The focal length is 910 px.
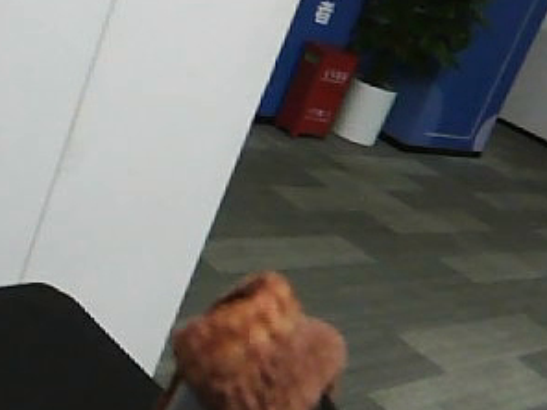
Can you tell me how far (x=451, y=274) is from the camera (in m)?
4.213

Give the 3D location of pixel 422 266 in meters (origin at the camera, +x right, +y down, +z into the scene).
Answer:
(0.670, 0.278, 4.153)

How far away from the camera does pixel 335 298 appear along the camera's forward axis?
11.494 ft

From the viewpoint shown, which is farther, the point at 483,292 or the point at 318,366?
the point at 483,292

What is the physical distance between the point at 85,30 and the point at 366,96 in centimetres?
453.8

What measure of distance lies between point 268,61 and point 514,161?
18.347 ft

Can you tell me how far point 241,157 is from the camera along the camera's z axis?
4688 millimetres

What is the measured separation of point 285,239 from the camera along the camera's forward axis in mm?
3872

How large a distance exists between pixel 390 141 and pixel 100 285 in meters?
4.782

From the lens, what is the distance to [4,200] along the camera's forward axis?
1252 mm

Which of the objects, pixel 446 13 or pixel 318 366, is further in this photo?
pixel 446 13

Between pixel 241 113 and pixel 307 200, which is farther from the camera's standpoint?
pixel 307 200

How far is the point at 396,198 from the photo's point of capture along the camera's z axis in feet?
16.432

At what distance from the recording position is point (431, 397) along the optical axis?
3052 mm

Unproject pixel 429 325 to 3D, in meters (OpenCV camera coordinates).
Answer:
(0.603, 0.467, 3.577)

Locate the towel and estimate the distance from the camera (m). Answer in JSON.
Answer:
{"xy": [259, 361], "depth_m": 0.092}

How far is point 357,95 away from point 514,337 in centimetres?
228.4

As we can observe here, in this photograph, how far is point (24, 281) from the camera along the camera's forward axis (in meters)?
1.357
